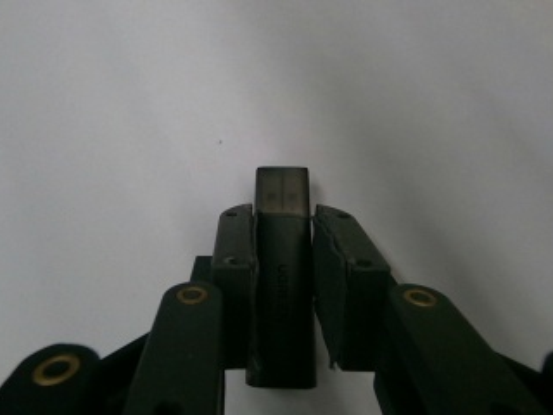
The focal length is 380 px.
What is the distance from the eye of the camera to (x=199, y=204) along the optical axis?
12.4 centimetres

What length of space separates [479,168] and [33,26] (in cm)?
17.9

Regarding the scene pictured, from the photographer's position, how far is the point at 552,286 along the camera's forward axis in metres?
0.117

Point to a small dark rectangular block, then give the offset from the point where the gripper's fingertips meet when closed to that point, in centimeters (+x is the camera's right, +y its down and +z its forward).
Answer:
(280, 199), offset (0.1, -0.8, -2.0)

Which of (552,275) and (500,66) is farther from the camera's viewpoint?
(500,66)

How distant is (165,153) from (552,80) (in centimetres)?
13.7

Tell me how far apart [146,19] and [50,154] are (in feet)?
0.217

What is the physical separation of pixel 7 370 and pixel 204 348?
0.310 feet

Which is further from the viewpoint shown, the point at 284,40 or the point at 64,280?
the point at 284,40

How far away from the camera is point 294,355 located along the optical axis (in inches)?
3.36

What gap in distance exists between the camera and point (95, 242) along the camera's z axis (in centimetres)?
12.0

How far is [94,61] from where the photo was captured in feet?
0.465

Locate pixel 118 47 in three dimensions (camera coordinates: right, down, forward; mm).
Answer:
(-63, -63, 143)

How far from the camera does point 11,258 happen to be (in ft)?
0.389

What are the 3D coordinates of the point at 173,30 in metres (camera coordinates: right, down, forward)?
(-0.041, -0.070, 0.146)

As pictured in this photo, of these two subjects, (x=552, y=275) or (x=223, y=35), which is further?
(x=223, y=35)

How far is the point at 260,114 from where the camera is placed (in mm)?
134

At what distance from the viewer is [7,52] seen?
0.143 m
